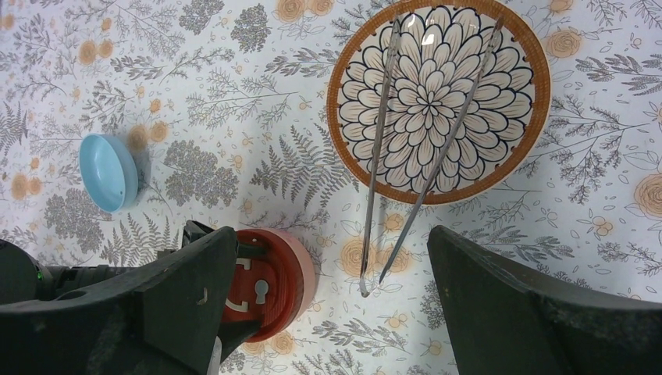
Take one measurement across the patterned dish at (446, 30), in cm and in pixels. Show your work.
Physical span: about 20.3 cm
Opposite edges: (328, 101), (549, 101)
Span in pixels = 549 - 328 = 221 px
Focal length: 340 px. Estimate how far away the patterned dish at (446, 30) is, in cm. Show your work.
Depth = focal length * physical span / span in pixels = 340 * 20.3 / 221 = 31.2 cm
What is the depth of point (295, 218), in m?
0.40
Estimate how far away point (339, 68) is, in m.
0.35
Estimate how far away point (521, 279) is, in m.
0.09
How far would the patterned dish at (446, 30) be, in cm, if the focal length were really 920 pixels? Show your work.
Depth = focal length * physical span / span in pixels = 920 * 20.3 / 221 = 84.5 cm
